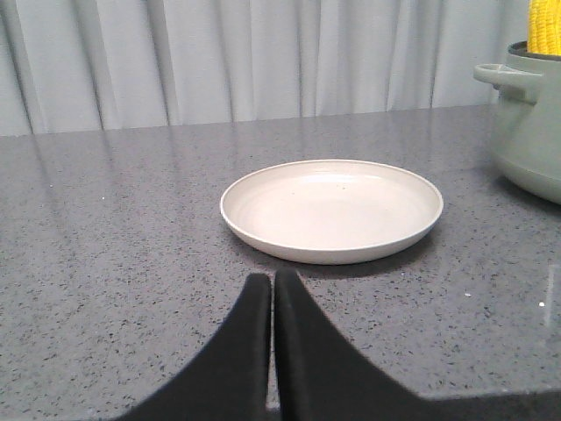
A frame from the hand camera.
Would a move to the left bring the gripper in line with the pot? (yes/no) No.
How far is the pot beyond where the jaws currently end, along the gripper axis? Approx. 27.2 centimetres.
